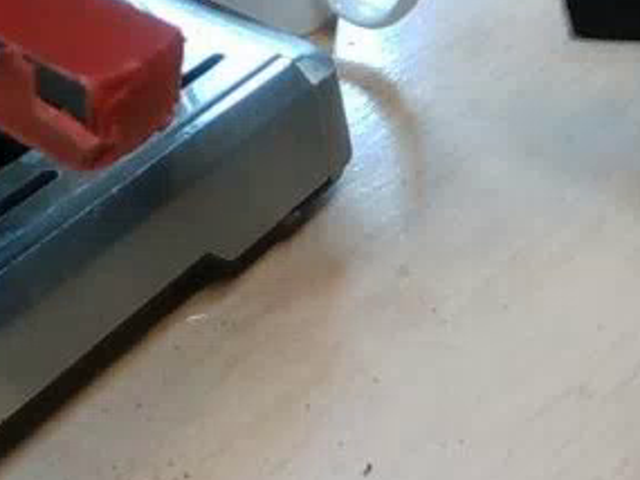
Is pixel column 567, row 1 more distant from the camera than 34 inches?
no
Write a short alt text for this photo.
Close-up of the corner of a slotted metallic object on a pale tabletop, with a red piece above it.
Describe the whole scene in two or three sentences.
A silvery-grey metallic object with dark slots in its top sits on a pale surface, with a chunky red piece over it at the upper left. Part of a whitish rounded object shows at the top edge, and a black item is cut off at the top right corner. The rest of the surface is mostly clear, with a few small dark specks.
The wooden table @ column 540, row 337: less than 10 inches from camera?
no
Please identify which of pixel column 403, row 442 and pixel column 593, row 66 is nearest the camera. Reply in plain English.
Pixel column 403, row 442 is closer.
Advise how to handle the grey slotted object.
Hold it firmly by its solid sides and keep fingers out of the slots on top.
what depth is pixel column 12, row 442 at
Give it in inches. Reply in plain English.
Roughly 14.9 inches from the viewpoint.
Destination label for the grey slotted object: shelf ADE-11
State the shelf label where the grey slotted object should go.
Shelf ADE-11
